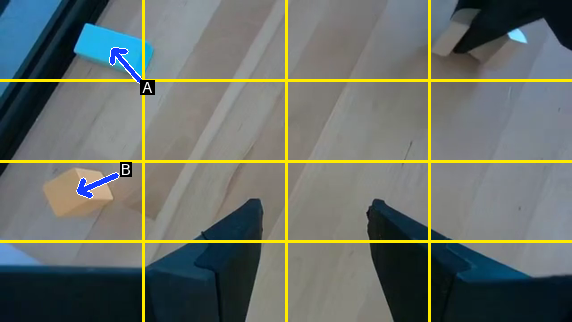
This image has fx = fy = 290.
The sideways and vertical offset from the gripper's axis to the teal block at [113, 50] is 16.9 cm to the left and 6.4 cm up.
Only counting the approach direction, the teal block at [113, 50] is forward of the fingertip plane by 18.1 cm.
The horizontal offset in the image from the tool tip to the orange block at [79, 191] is 17.4 cm to the left.
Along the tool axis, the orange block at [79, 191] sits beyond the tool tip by 10.7 cm.
